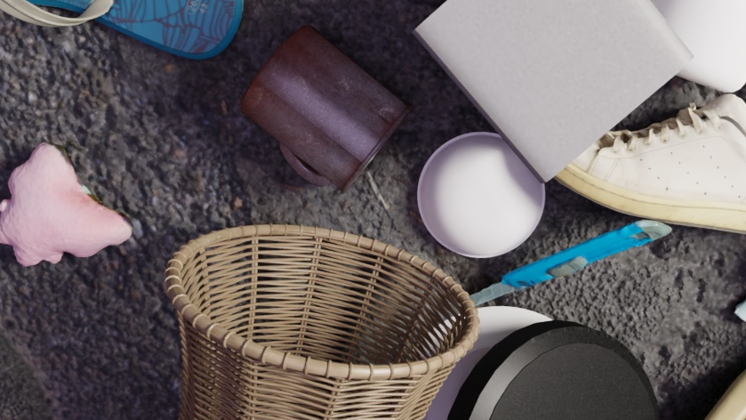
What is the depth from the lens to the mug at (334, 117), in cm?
65.2
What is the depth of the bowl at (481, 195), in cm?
68.3
